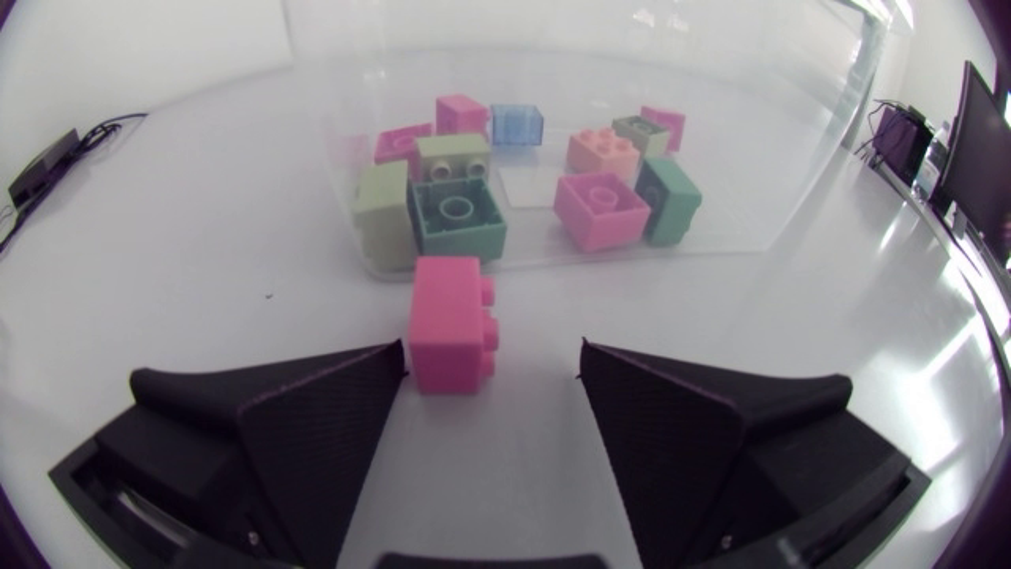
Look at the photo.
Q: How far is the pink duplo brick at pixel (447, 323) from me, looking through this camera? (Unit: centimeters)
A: 9.1 centimeters
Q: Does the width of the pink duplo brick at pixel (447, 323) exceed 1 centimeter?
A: Yes
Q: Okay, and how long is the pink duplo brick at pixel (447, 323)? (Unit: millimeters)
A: 43 millimeters
